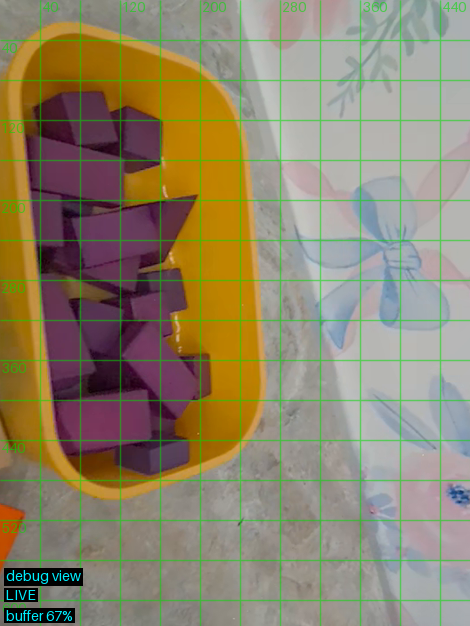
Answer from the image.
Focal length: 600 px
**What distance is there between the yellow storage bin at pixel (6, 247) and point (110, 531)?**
0.199 meters.

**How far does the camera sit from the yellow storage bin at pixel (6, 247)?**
0.291 meters.

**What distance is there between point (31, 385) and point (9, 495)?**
0.088 meters.

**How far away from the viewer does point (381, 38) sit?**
0.480 meters.

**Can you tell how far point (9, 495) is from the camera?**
0.332 meters.

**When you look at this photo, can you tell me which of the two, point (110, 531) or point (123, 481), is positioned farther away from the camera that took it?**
Point (110, 531).

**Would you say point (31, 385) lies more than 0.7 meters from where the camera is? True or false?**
False.

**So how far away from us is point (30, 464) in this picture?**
0.343 meters.

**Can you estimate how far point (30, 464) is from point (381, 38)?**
0.394 meters.

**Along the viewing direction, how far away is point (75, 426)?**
0.309 meters.

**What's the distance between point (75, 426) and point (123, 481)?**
0.040 meters.

